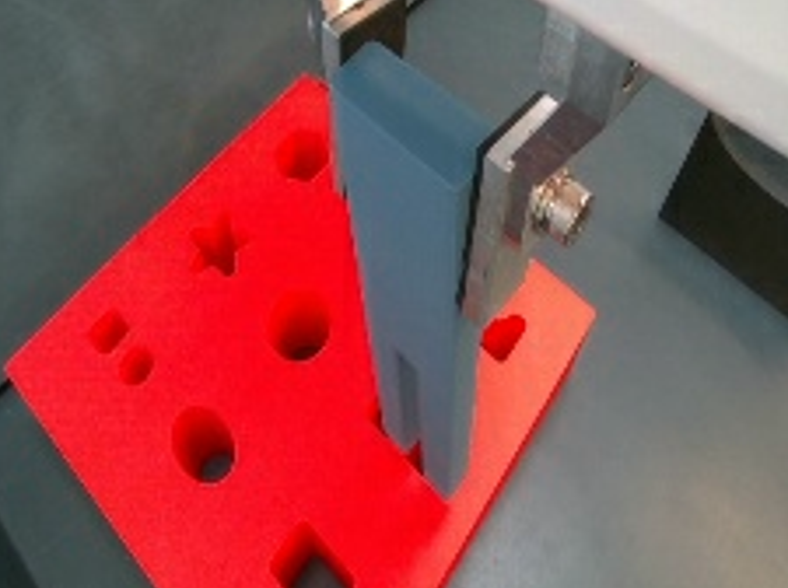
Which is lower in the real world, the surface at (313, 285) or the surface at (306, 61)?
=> The surface at (306, 61).
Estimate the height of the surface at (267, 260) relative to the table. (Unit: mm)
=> ~47 mm.
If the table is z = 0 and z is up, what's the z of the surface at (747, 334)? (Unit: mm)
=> ~0 mm.
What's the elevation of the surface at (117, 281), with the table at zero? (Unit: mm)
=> ~47 mm.
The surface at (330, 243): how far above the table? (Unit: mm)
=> ~47 mm.
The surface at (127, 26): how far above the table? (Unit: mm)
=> ~76 mm.
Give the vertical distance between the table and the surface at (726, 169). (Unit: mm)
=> ~52 mm.
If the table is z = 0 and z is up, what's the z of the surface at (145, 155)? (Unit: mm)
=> ~35 mm.
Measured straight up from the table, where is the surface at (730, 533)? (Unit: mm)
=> ~0 mm.
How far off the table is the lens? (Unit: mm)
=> ~303 mm.
